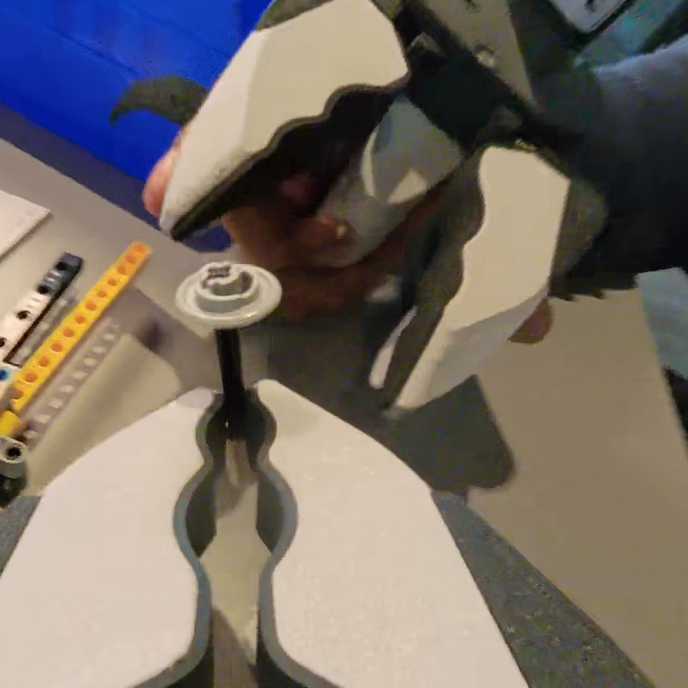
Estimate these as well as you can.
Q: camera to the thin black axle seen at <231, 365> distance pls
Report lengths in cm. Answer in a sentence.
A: The depth is 12.2 centimeters.
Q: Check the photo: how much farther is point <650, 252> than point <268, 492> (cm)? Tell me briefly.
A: Estimated 30.4 centimeters.
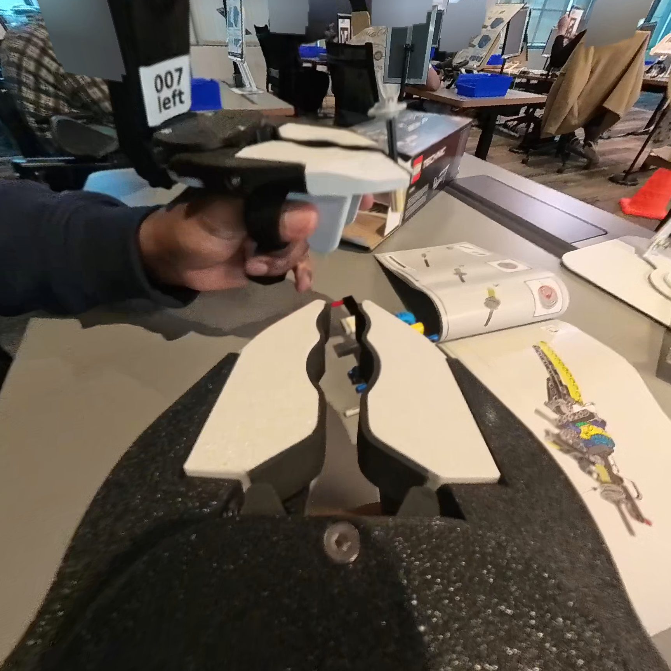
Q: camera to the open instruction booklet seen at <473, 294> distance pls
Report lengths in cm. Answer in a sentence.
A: The depth is 26.6 centimeters.
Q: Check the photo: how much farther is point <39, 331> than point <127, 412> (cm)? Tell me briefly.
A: Estimated 5.7 centimeters.
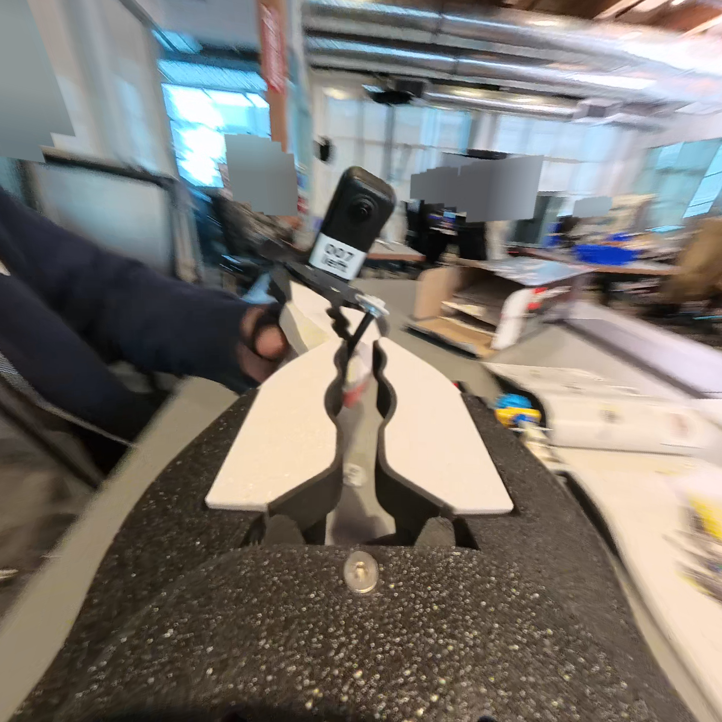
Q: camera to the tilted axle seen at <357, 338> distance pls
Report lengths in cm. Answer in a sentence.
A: The depth is 14.7 centimeters.
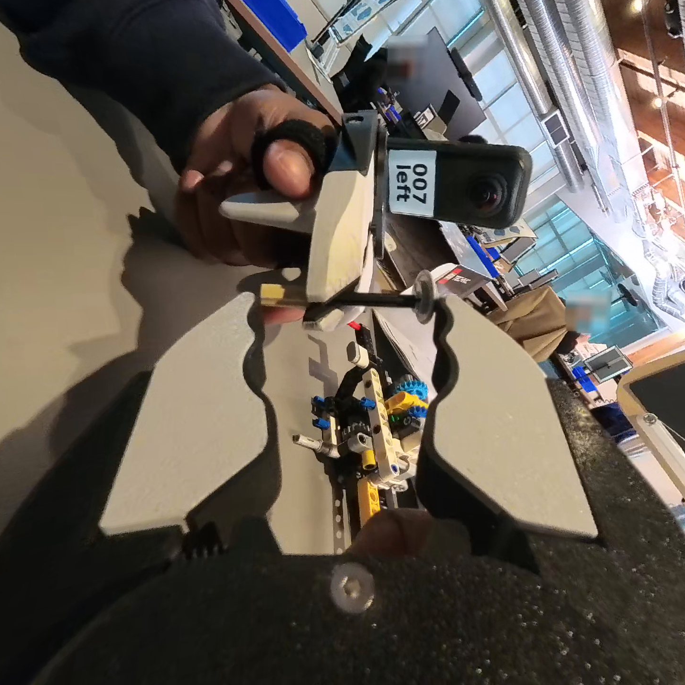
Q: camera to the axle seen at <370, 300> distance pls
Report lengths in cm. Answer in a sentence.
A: The depth is 13.0 centimeters.
